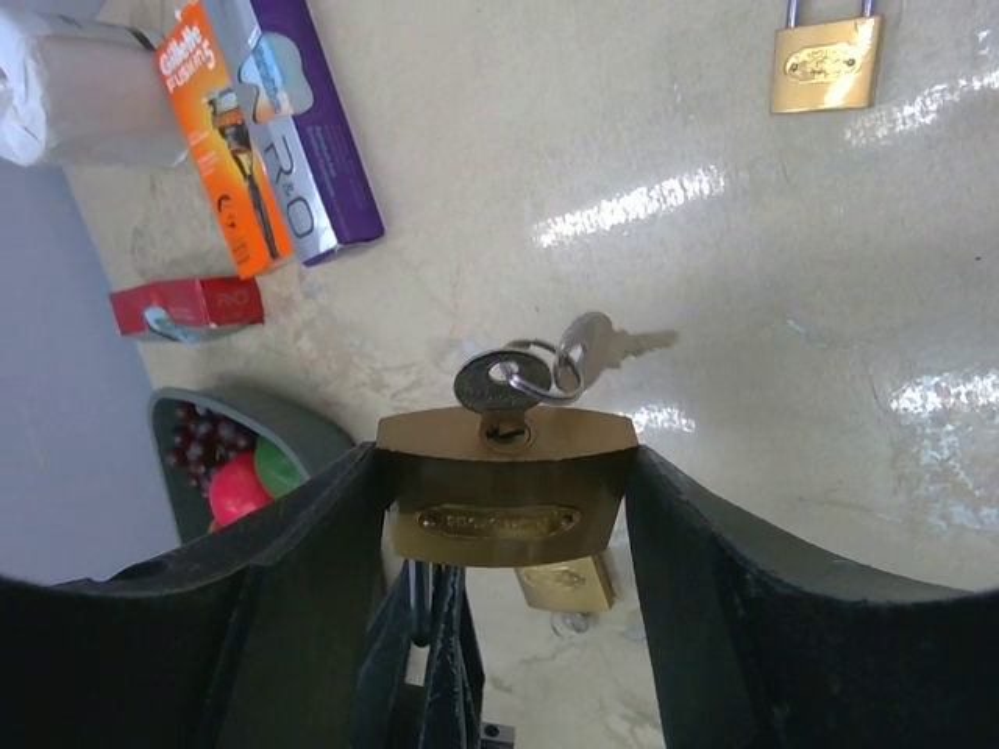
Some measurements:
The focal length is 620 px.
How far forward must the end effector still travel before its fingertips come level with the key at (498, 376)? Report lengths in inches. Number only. 0.2
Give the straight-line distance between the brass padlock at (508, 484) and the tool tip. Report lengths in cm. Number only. 1.5
